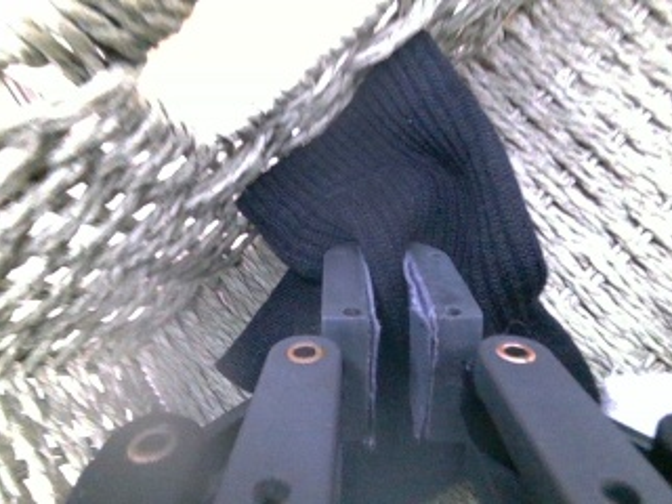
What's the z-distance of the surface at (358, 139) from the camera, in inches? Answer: Approximately 4.1 in
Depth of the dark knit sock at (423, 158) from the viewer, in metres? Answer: Approximately 0.102 m
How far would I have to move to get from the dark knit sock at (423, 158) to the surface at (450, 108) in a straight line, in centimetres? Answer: Approximately 1.2 cm
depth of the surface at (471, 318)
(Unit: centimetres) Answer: Approximately 7.4 cm
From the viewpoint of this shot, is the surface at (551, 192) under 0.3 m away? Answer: Yes
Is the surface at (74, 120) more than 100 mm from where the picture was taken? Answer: No
